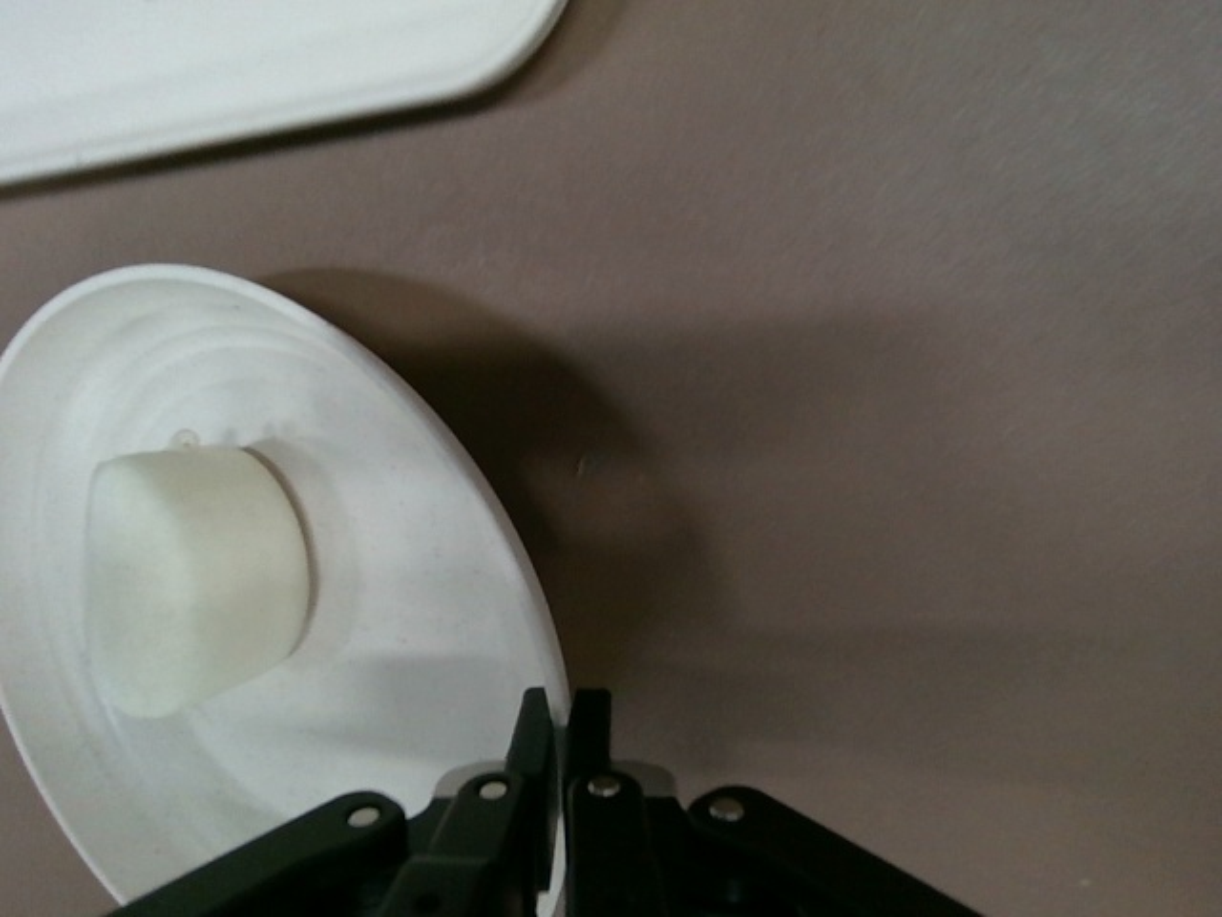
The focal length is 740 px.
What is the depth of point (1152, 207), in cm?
12.6
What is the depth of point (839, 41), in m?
0.133
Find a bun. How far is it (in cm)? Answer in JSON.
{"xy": [201, 575], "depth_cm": 15.7}
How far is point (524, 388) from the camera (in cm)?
16.7
